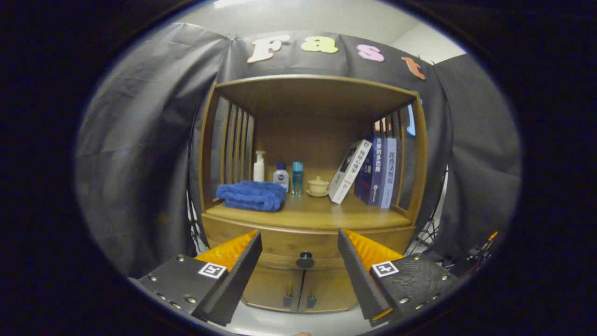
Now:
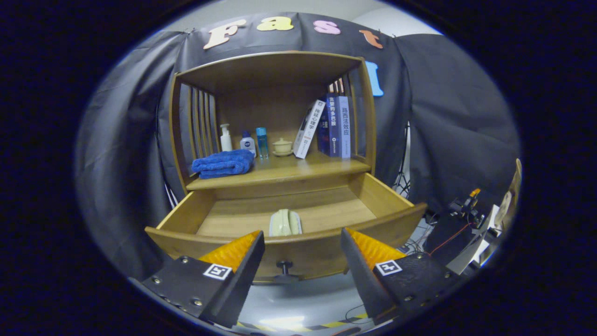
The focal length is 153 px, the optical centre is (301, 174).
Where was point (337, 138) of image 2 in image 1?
[379, 186]
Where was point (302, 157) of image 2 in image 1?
[338, 203]
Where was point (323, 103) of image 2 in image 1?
[370, 145]
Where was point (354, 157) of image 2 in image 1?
[394, 209]
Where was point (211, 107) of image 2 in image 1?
[249, 129]
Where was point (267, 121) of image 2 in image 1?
[305, 154]
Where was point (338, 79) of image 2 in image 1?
[387, 116]
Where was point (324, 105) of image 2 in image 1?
[370, 147]
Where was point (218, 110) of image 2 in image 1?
[255, 133]
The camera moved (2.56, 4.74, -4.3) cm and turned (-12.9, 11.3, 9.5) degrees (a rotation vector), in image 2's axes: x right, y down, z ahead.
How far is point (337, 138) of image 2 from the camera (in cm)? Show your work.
Same point in image 1: (379, 186)
Lens distortion: too large to triangulate
Depth: about 52.3 cm
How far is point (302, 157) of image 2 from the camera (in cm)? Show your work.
Same point in image 1: (338, 203)
Lens distortion: small
Without the rotation = (338, 203) rotated by (12.9, -11.3, -9.5) degrees = (308, 164)
Parallax in y = 164 - 157 = 7 px, too small to triangulate
Depth: about 54.6 cm
